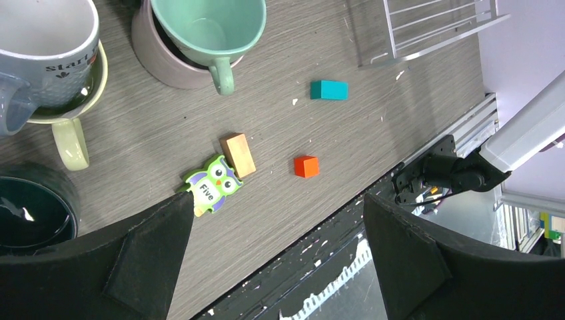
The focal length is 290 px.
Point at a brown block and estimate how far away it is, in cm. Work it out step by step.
Pixel: (234, 141)
Edge pixels: (231, 135), (245, 175)
Size in the image = sqrt((245 - 231)**2 + (175 - 135)**2) = 42 px
Actual size ~ 5.3 cm
Distance = focal length * actual size / size in the image = 290 * 5.3 / 42 = 36.6 cm
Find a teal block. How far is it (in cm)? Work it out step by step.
Pixel: (328, 90)
Edge pixels: (310, 90), (348, 90)
Size in the image = 348 - 310 = 38 px
Actual size ~ 5.6 cm
Distance = focal length * actual size / size in the image = 290 * 5.6 / 38 = 42.7 cm
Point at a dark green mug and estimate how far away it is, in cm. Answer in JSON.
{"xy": [40, 216], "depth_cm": 26.9}
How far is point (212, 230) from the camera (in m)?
0.37
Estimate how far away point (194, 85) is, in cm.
30.6
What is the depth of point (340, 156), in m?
0.47
